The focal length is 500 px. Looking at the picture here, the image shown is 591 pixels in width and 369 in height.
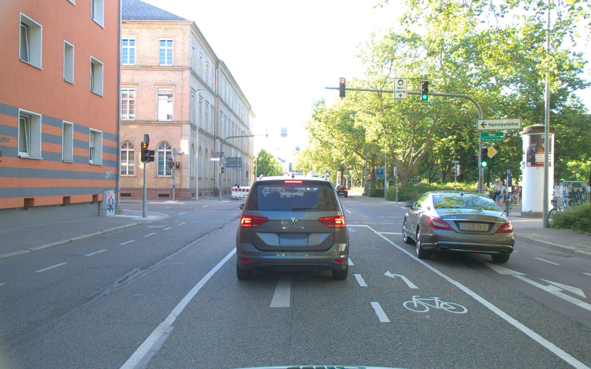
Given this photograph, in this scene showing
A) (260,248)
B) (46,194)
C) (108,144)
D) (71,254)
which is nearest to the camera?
(260,248)

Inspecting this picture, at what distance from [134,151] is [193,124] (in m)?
5.09

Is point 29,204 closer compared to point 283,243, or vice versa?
point 283,243

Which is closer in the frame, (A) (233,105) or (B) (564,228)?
(B) (564,228)

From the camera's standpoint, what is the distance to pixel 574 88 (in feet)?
144

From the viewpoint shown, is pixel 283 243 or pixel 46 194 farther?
pixel 46 194

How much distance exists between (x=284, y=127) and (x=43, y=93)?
28.2 metres

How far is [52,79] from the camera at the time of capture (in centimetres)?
1668

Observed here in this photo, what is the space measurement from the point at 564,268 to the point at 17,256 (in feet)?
36.8

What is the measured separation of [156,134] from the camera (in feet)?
130

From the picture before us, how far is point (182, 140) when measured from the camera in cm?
3974

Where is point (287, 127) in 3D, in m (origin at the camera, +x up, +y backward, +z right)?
(4.51, -43.40, -1.08)

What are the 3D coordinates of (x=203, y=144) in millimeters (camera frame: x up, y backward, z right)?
(3213, -45624, -8915)

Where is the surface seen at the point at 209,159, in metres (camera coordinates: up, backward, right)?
(1.82, -43.39, -7.94)

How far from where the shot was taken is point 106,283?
25.3 feet

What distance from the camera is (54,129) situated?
55.1 feet

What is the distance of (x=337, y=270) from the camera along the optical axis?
772 centimetres

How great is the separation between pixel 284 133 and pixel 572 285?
36.2 meters

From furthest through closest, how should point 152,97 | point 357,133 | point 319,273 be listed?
1. point 357,133
2. point 152,97
3. point 319,273

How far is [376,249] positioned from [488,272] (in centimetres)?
325

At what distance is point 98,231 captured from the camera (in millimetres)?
15103

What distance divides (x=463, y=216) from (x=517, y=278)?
1.58 meters

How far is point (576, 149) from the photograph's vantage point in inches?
1909
